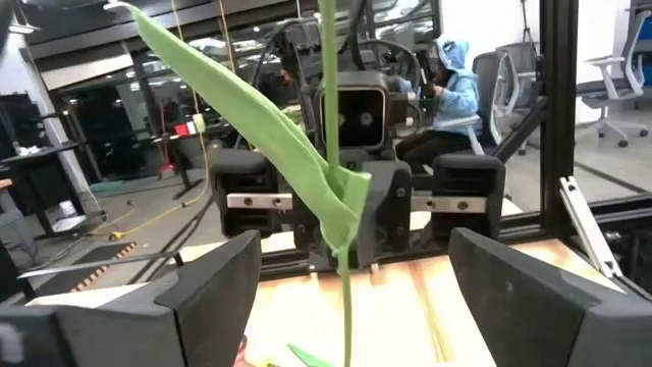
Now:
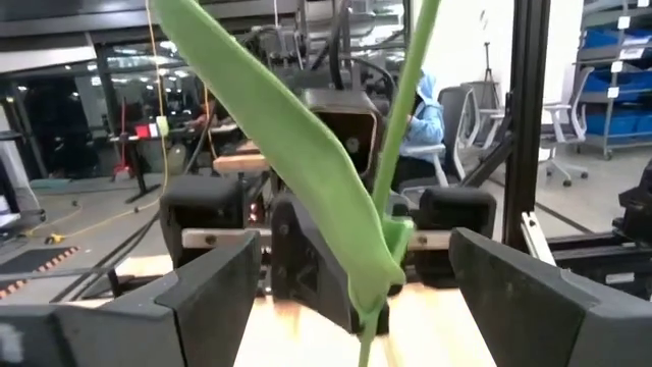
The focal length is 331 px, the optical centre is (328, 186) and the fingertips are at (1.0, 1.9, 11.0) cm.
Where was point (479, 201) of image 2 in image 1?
[487, 166]
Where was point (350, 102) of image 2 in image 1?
[363, 81]
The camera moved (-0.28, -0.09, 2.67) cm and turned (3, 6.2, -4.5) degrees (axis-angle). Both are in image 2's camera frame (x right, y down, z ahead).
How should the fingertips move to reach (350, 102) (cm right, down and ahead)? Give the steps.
In image 1: (363, 81)
Lens distortion: too large to triangulate
Depth ≈ 19.0 cm
Right of the camera = (x - centre x) · depth / focal length = (350 - 328) · 19.0 / 331 = 1.3 cm
Down from the camera = (y - centre y) · depth / focal length = (102 - 186) · 19.0 / 331 = -4.8 cm
Offset = (right, down, depth) - fingertips = (1.3, -4.8, 19.0) - (1.0, 1.9, 11.0) = (0.3, -6.7, 8.0) cm
Between the fingers? no
